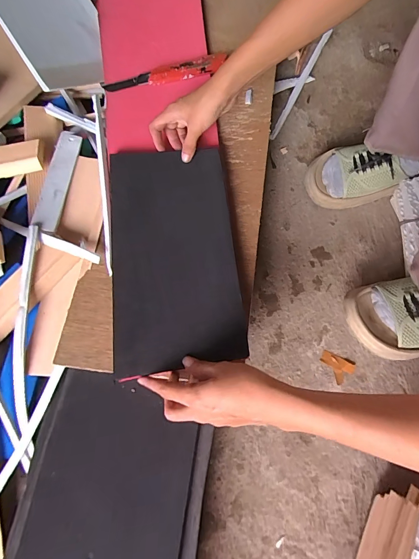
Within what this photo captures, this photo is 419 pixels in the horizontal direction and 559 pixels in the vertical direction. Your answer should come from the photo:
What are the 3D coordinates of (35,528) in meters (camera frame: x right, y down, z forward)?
(-0.173, 0.246, 0.390)

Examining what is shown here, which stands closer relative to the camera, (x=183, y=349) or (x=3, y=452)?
(x=183, y=349)

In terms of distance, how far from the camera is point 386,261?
508 millimetres

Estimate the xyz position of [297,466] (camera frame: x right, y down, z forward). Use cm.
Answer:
(11.7, 23.3, 45.1)

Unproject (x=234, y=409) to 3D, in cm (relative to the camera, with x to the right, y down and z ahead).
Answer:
(2.6, 11.7, 32.5)

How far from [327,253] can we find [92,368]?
367 mm

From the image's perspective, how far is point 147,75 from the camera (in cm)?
46.7

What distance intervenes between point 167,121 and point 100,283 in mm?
229

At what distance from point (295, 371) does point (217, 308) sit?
0.16m

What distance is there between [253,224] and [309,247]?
11.8 cm

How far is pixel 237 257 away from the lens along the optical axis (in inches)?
17.23

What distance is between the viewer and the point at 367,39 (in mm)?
575

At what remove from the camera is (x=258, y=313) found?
0.49 meters

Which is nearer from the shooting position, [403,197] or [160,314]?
[160,314]

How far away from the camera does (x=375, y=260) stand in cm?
50.7

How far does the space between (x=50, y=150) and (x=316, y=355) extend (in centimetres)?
47.8

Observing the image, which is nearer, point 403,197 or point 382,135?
point 382,135

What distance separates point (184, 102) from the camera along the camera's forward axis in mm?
381

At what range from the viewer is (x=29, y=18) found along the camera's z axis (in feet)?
1.52

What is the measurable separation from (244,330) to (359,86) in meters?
0.54

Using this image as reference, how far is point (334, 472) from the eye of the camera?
17.62 inches
